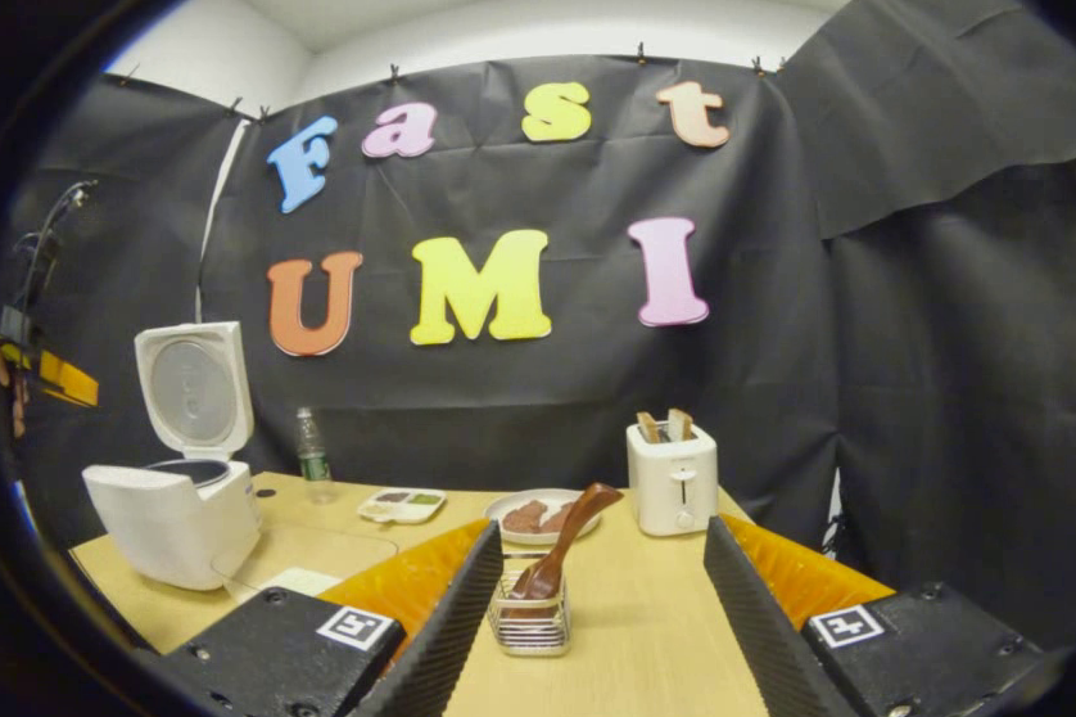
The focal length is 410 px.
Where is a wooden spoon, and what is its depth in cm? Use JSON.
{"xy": [537, 584], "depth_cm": 33.0}
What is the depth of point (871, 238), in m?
0.774
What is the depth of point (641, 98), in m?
1.025
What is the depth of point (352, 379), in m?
0.928
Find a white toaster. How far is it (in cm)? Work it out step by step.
Pixel: (674, 465)
Endpoints: (629, 479), (717, 479)
Apparent size = 717 − 629 = 88 px
True size ≈ 13.1 cm
Distance from the camera = focal length × true size ÷ apparent size = 410 × 13.1 ÷ 88 = 61.0 cm
